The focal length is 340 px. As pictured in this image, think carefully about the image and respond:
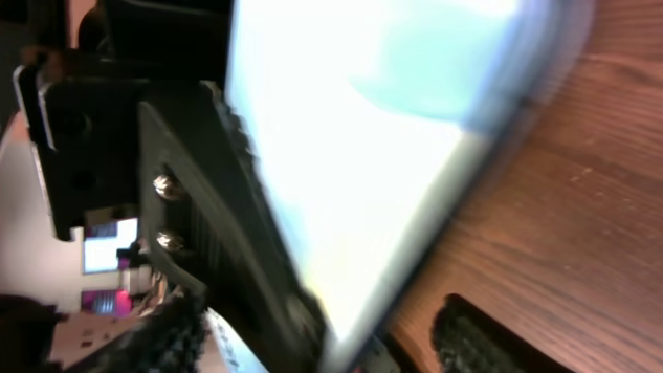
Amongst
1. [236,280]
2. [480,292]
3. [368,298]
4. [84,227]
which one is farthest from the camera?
[480,292]

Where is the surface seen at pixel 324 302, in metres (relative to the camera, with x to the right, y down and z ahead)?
(-0.001, 0.023, 0.068)

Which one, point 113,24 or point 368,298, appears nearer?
point 368,298

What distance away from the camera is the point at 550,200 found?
290 millimetres

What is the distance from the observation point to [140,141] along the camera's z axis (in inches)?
3.71

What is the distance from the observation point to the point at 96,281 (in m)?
2.925

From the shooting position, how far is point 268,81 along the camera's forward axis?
0.080m

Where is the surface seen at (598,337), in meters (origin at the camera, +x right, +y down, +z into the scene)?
(0.203, 0.115, 0.259)

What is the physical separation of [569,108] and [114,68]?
0.319 metres

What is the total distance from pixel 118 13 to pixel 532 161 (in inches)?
12.55

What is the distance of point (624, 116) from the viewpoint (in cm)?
24.9

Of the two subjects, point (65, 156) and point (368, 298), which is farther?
point (65, 156)

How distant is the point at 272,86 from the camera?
3.10 inches

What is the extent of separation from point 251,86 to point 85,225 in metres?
0.079

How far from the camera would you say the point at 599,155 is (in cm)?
26.1

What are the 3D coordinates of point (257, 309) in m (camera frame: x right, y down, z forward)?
(-0.018, 0.029, 0.080)

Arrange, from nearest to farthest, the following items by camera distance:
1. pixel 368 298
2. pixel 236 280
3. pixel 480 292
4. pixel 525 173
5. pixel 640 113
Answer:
1. pixel 368 298
2. pixel 236 280
3. pixel 640 113
4. pixel 525 173
5. pixel 480 292

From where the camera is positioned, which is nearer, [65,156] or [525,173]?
[65,156]

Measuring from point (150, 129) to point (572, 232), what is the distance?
311 millimetres

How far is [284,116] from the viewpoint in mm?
76

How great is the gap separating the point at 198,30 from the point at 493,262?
0.328 meters

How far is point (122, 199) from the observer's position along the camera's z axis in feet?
0.378

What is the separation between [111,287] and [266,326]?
353.2 centimetres
